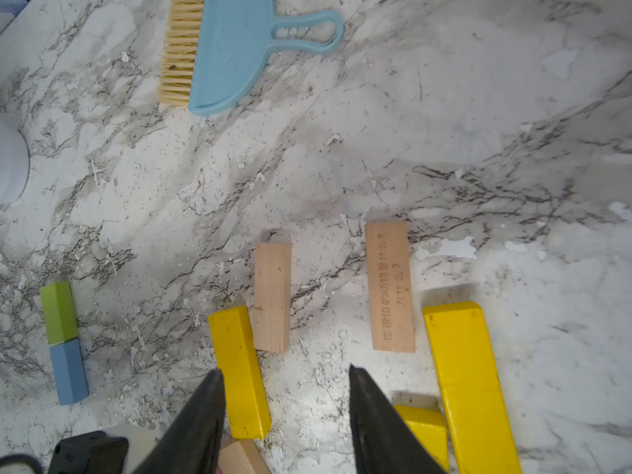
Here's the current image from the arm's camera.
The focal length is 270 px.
Query: What is the fingertip distance to the light-blue block at [65, 352] (inches)? Digits only.
Result: 11.9
Query: What translation of the gripper, in its own frame, lands the fingertips on the blue brush (inches)? Digits only. Count right and up and forward as positive.
Result: (-2.2, +4.4, +7.6)
Query: What's the along-axis gap between the gripper tips and the yellow block at [455, 323] (inches)? Digits only.
Result: 2.1
Query: need to line the fingers up with the lime-green block at [55, 293], which way, left or right?
Result: left
Query: On which side, left or right, of the fingers is the yellow block at [455, 323]?
Result: right
